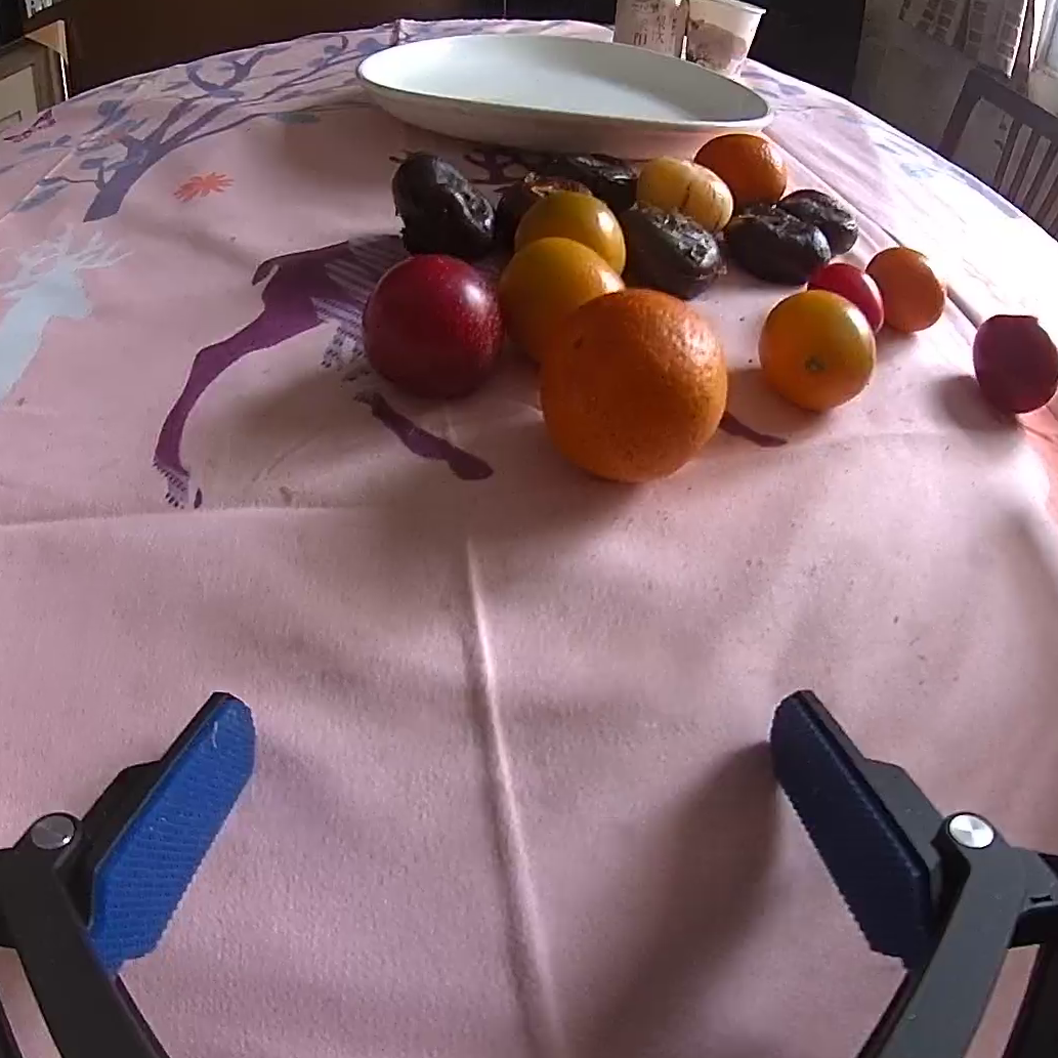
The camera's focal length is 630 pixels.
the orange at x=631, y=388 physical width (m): 0.042
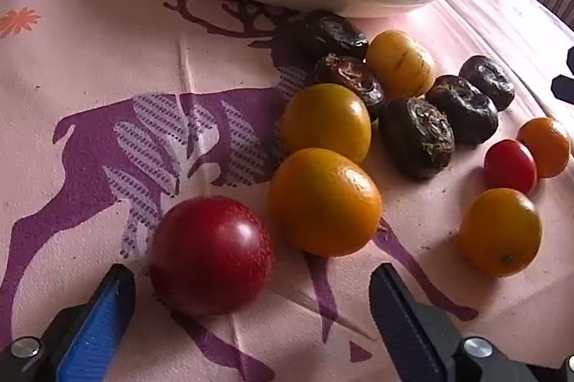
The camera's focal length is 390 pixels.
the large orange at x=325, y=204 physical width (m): 0.040
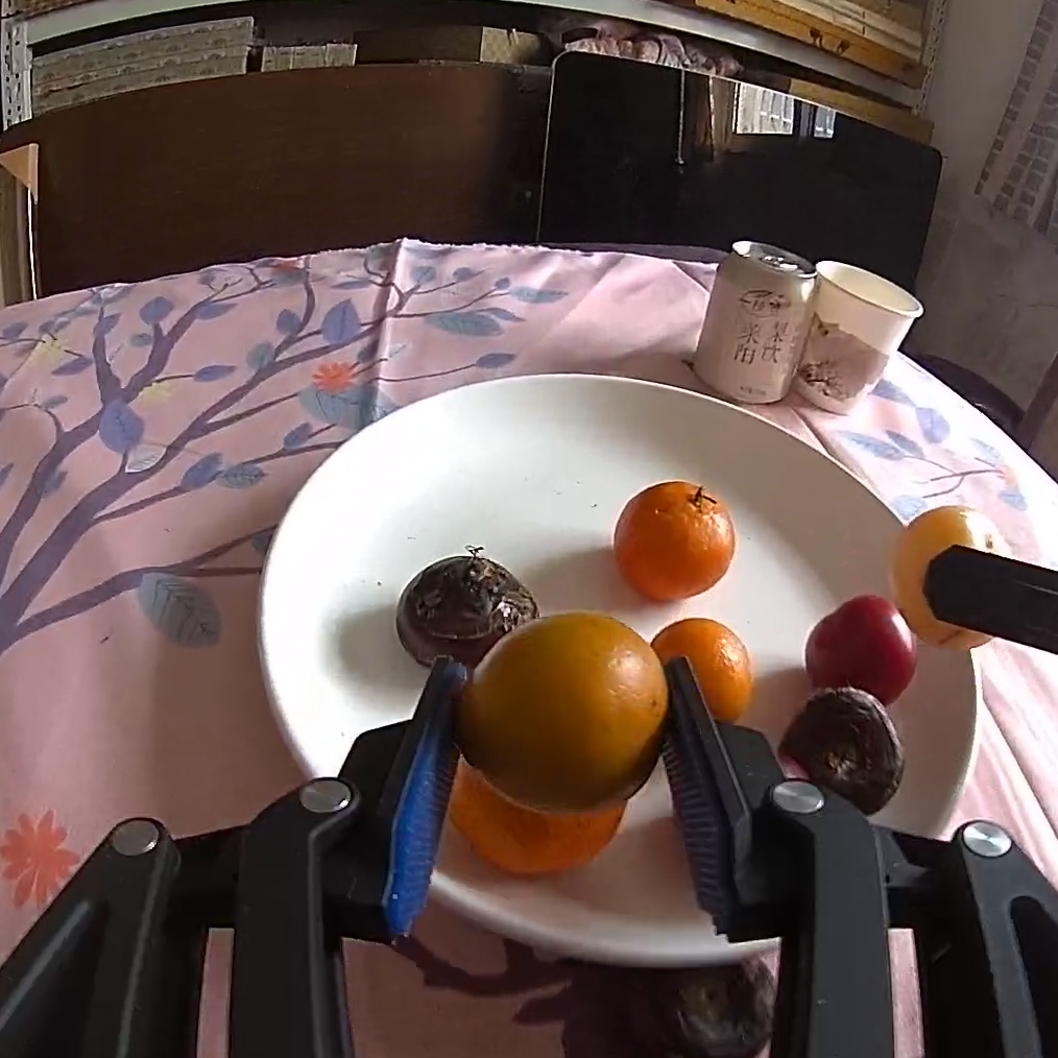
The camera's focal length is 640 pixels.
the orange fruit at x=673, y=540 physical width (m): 0.045
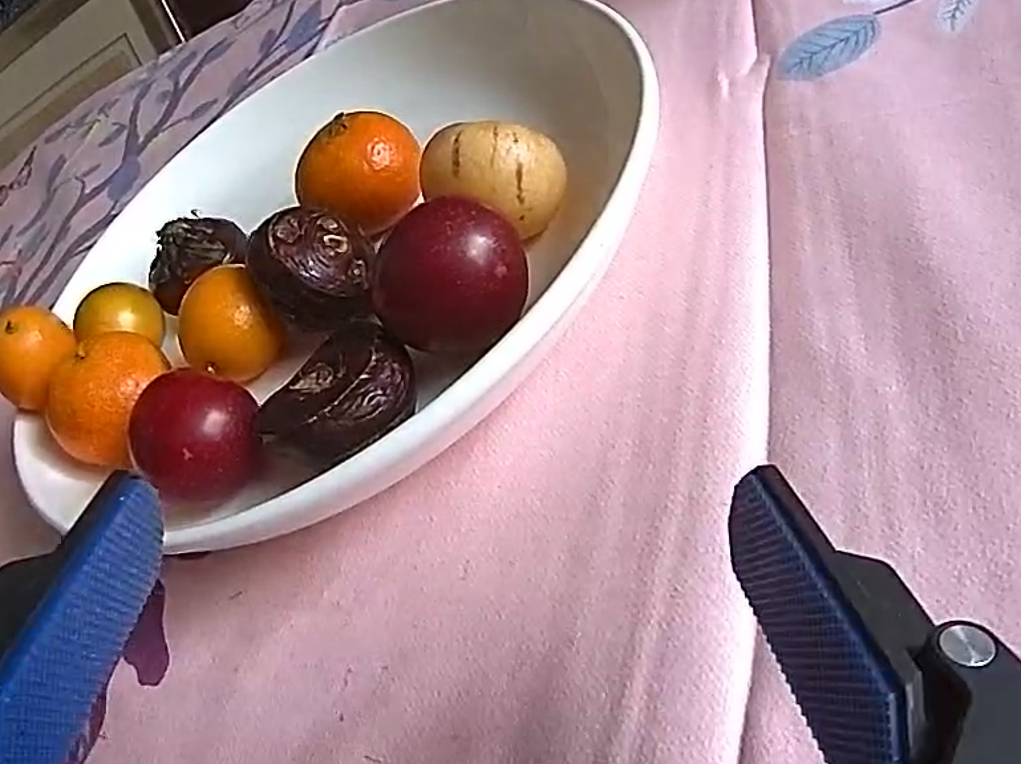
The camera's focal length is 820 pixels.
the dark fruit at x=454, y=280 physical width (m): 0.037
